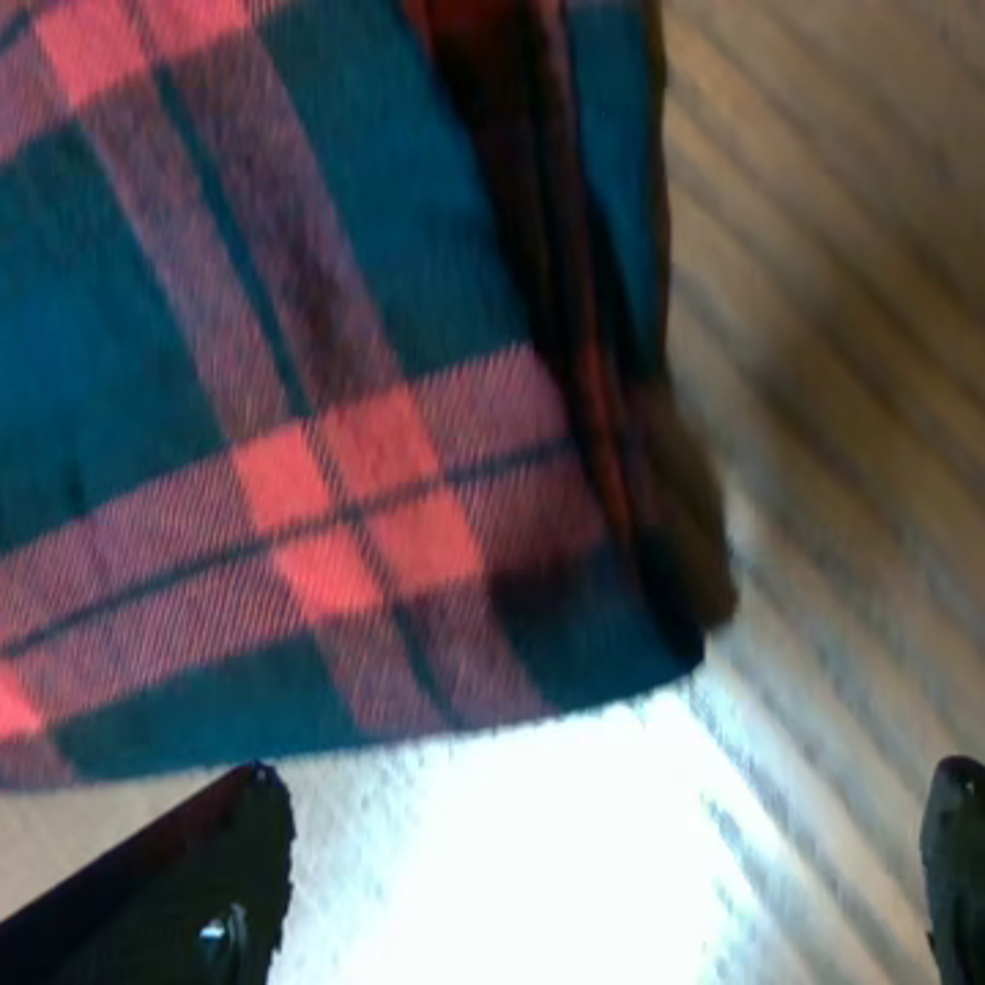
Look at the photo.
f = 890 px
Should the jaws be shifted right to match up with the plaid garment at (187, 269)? nope
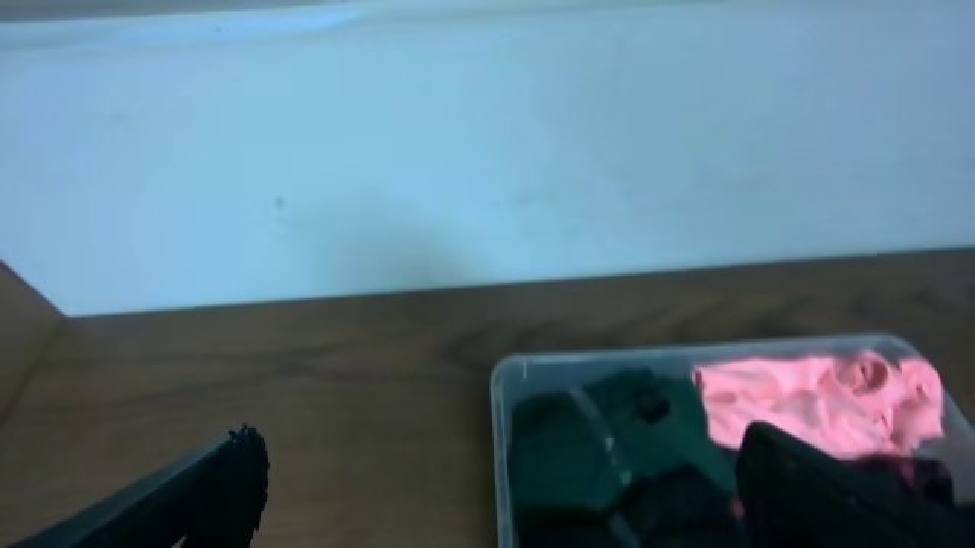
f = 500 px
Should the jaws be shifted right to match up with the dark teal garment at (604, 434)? yep
